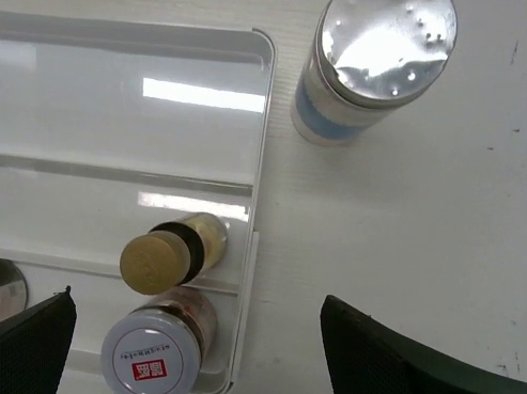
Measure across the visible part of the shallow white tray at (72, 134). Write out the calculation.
Actual span ≈ 27.3 cm
Edges: (73, 368), (100, 21)
Span in pixels = √((100 - 73)² + (368 - 21)²) = 348 px
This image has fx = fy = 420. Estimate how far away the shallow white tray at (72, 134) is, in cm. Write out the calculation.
Depth = focal length × actual span / span in pixels = 420 × 27.3 / 348 = 32.9 cm
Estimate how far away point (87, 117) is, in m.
0.338
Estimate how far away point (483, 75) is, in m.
0.308
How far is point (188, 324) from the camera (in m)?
0.265
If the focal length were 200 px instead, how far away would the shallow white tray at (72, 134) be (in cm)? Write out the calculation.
Depth = focal length × actual span / span in pixels = 200 × 27.3 / 348 = 15.7 cm
